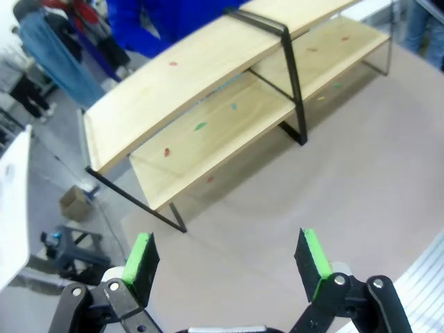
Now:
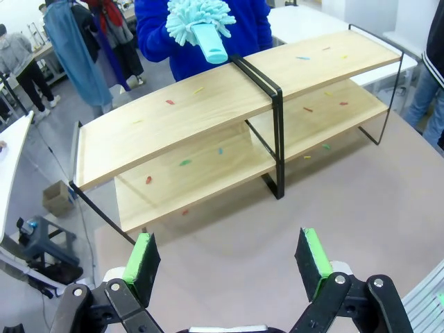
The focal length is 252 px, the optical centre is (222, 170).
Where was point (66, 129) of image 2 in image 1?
[68, 133]
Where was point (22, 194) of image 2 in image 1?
[39, 210]
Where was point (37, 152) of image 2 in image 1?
[44, 164]
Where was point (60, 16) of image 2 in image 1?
[35, 28]
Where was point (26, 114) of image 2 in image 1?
[24, 129]
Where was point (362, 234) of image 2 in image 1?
[393, 165]
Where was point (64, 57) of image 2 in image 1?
[49, 66]
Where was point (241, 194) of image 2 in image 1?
[262, 148]
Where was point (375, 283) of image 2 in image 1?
on the gripper
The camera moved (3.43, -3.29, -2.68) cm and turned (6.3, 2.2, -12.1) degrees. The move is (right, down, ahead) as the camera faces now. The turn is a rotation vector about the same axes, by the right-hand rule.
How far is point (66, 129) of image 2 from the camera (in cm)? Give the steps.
In image 1: (68, 133)
Lens distortion: too large to triangulate
Depth ≈ 281.8 cm
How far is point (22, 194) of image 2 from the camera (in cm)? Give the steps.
In image 1: (39, 210)
Lens distortion: too large to triangulate
Depth ≈ 221.0 cm
